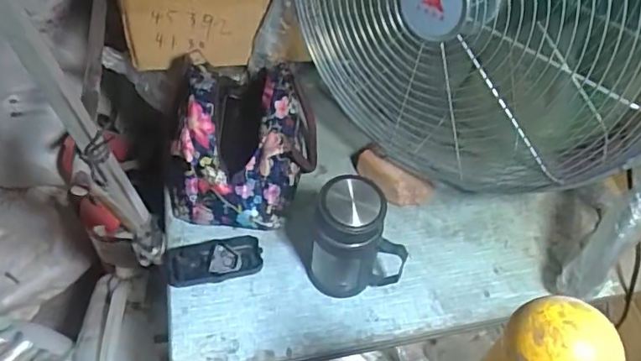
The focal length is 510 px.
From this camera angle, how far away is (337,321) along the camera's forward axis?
1.998 ft

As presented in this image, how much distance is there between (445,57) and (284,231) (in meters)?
0.30

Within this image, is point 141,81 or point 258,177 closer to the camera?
point 258,177

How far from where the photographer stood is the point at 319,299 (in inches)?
24.81

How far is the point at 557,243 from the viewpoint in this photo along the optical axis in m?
0.72

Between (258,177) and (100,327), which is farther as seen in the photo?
(100,327)

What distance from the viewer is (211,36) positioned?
0.76 m

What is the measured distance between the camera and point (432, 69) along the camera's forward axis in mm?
573

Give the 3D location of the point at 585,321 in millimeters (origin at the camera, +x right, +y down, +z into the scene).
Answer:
(126, 67, 244)

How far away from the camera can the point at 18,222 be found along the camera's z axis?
46.16 inches

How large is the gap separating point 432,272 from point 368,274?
99 mm

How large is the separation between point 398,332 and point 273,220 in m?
0.21

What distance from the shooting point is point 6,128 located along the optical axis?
41.76 inches

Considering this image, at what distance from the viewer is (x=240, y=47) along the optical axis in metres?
0.77

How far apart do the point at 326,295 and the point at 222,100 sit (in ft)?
1.11

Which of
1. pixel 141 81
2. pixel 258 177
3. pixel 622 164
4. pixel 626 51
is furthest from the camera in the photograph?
pixel 141 81

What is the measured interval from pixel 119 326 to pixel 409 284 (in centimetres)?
49.6

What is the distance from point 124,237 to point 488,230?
0.48m

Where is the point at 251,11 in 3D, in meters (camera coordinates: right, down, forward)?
(-0.099, -0.242, 0.735)

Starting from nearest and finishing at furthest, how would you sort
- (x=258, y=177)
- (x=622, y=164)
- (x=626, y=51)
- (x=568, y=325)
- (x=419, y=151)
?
1. (x=568, y=325)
2. (x=626, y=51)
3. (x=622, y=164)
4. (x=258, y=177)
5. (x=419, y=151)

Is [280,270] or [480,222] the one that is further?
[480,222]

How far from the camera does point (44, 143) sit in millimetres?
1064

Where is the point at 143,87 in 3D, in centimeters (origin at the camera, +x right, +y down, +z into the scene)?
(-28.5, -15.0, 82.9)
